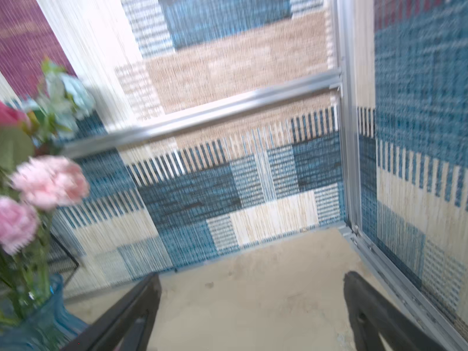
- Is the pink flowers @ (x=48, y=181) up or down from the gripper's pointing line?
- You'd move down.
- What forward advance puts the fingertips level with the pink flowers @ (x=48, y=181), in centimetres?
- 15.9 cm.
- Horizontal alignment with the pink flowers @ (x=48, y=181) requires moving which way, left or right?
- Easy: left.
